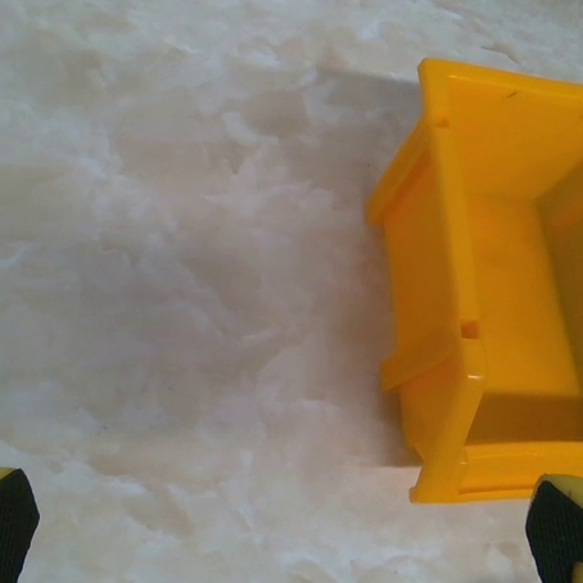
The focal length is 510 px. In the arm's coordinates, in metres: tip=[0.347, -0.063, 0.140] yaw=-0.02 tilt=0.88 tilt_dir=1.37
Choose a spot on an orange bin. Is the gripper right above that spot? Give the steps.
Orange bin: at (533, 206)
Where the gripper would land: (211, 514)
Error right in the image ≈ 0.176 m
Error up in the image ≈ 0.169 m
Image right, in the arm's axes = (cos(yaw), sin(yaw)) = (cos(-0.02), sin(-0.02)) = (1.000, -0.020)
Image up, in the arm's axes = (-sin(yaw), cos(yaw)) = (0.020, 1.000)
Move = error right · image right + error up · image up = 0.176 · (1.000, -0.020) + 0.169 · (0.020, 1.000) = (0.179, 0.165) m
New position = tip + move = (0.347, -0.063) + (0.179, 0.165) = (0.526, 0.102) m
Length of the move = √(0.179² + 0.165²) = 0.243 m
Lined up (within 0.02 m)? 0.243 ≥ 0.02, so no
